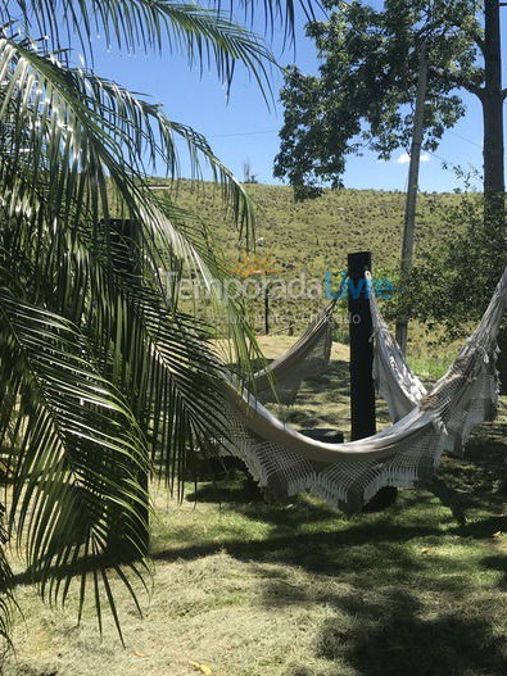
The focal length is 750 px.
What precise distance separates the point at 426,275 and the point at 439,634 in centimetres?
481

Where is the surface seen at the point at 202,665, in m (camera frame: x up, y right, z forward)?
(-1.01, -0.16, 2.32)

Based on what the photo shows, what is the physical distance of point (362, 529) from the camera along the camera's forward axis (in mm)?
3795

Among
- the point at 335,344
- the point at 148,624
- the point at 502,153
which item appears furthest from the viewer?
the point at 335,344

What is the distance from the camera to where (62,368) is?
5.50 ft

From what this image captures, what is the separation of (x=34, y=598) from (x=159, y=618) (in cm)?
57

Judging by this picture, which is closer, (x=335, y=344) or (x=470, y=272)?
(x=470, y=272)

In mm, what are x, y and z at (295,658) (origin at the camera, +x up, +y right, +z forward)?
(-1010, 134, 2351)

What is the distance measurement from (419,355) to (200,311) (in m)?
11.7

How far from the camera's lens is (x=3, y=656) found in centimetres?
243

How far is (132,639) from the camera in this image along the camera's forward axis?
8.37 ft

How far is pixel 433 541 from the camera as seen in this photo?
353 cm

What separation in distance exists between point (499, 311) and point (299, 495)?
5.18 ft

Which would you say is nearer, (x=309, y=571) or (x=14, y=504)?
(x=14, y=504)

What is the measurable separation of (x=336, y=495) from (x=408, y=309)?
381cm

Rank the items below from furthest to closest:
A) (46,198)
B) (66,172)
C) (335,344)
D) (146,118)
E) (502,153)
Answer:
(335,344) → (502,153) → (146,118) → (46,198) → (66,172)

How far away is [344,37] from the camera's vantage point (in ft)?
33.8

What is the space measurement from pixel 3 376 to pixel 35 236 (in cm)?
42

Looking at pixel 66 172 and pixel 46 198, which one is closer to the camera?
pixel 66 172

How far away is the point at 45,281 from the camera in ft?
6.12

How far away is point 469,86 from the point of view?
1007 cm

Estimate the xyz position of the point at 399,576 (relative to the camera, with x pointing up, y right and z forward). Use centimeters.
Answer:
(-99, 61, 309)

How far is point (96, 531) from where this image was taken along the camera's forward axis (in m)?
1.56
